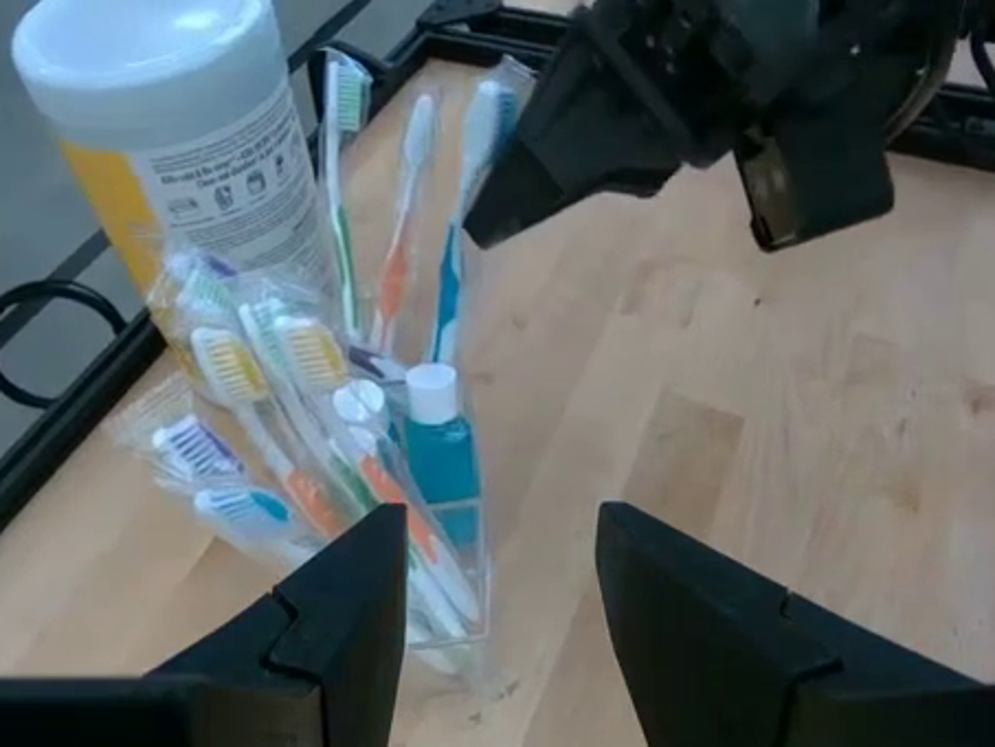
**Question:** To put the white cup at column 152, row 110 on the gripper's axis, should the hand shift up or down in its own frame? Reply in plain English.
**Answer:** Shift up.

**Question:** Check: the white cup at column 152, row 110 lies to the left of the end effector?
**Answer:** Yes.

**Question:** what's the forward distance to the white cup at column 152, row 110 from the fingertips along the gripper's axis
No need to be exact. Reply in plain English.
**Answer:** 19 centimeters from the fingertips.

